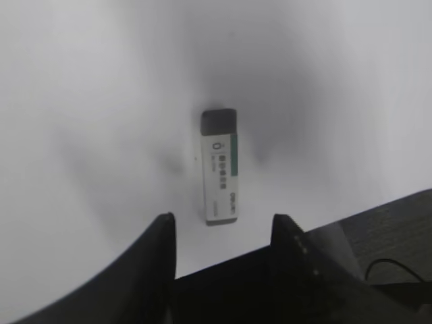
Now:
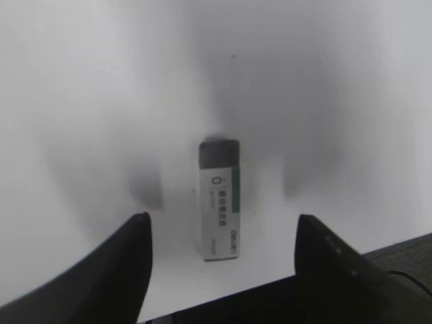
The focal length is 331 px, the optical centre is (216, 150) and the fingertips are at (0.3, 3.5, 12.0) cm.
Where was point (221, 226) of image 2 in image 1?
[222, 189]
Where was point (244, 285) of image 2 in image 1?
[240, 247]
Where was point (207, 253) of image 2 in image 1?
[210, 215]
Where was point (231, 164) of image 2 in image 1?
[230, 131]
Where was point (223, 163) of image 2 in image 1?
[222, 130]
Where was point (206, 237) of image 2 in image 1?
[208, 199]
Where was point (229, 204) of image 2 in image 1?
[228, 168]
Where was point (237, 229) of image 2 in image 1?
[235, 192]
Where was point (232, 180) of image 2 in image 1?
[231, 146]
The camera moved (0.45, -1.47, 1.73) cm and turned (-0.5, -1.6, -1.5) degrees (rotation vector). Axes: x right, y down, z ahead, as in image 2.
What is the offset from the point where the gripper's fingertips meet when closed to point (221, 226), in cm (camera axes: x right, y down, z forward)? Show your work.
Match in image 1: (222, 189)
Lens distortion: small
With the camera's turn undone = (222, 189) rotated by (0.5, 1.6, 1.5) degrees = (230, 186)
Disparity in y = 186 - 226 = -40 px
Pixels from centre = 186 - 150 = 36 px
Depth = (focal length × move down - pixels from centre × move ahead) / disparity = (331 × (-1.47) - 36 × 1.73) / (-40) = (-486.57 - 62.28) / (-40) = -548.85 / (-40) = 13.7 cm
Right of the camera = (x - centre x) × depth / focal length = (221 - 216) × 13.7 / 331 = 0.2 cm
Down from the camera = (y - centre y) × depth / focal length = (226 - 150) × 13.7 / 331 = 3.1 cm
Offset = (right, down, depth) - fingertips = (0.2, 3.1, 13.7) - (0.3, 3.5, 12.0) = (-0.1, -0.4, 1.7) cm
Between the fingers? no
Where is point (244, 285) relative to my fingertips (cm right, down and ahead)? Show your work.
Match in image 1: (240, 247)
Lens distortion: small
With the camera's turn undone = (240, 247) rotated by (0.5, 1.6, 1.5) degrees = (247, 245)
Disparity in y = 245 - 285 = -40 px
Pixels from centre = 245 - 150 = 95 px
Depth = (focal length × move down - pixels from centre × move ahead) / disparity = (331 × (-1.47) - 95 × 1.73) / (-40) = (-486.57 - 164.35) / (-40) = -650.92 / (-40) = 16.3 cm
Right of the camera = (x - centre x) × depth / focal length = (244 - 216) × 16.3 / 331 = 1.4 cm
Down from the camera = (y - centre y) × depth / focal length = (285 - 150) × 16.3 / 331 = 6.6 cm
Offset = (right, down, depth) - fingertips = (1.4, 6.6, 16.3) - (0.3, 3.5, 12.0) = (1.1, 3.1, 4.3) cm
Between the fingers? no
